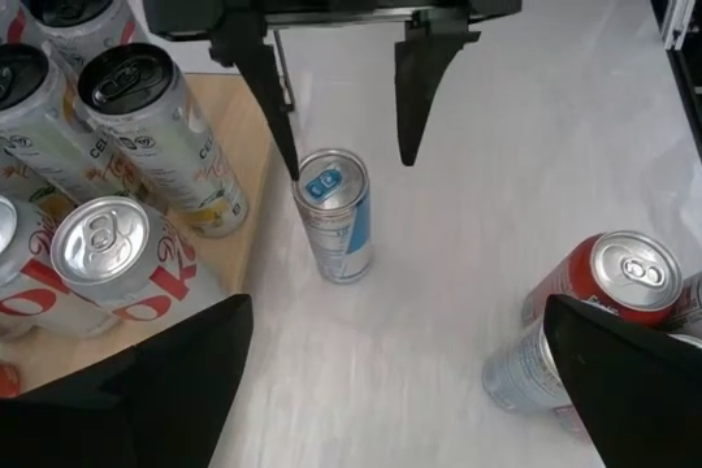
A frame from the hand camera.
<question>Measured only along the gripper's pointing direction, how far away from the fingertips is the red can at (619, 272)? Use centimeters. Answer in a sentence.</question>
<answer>The axial distance from the jaws to the red can at (619, 272) is 13.4 cm.</answer>
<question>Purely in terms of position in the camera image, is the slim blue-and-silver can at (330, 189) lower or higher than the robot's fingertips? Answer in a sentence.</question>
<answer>In the camera image, the slim blue-and-silver can at (330, 189) appears higher than the robot's fingertips.</answer>
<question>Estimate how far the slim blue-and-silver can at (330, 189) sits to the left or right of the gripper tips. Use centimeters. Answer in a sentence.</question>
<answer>Measured sideways from the fingers, the position of the slim blue-and-silver can at (330, 189) is 2.6 cm left.</answer>
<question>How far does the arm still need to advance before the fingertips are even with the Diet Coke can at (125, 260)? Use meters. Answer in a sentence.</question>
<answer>To be level with the Diet Coke can at (125, 260), the gripper must still advance 0.107 m.</answer>
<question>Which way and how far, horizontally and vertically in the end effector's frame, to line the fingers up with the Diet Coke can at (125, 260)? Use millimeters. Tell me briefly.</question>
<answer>The gripper should go 133 mm left and 31 mm down.</answer>
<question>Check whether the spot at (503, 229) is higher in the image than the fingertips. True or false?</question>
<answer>True.</answer>
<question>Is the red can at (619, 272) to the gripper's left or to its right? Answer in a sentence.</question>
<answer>With the gripper as reference, the red can at (619, 272) sits to the right.</answer>
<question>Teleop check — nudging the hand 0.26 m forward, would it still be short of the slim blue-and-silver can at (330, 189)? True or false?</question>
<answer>False.</answer>
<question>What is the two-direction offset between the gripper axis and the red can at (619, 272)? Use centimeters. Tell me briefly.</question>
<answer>Go 14.8 cm right and 5.0 cm down.</answer>
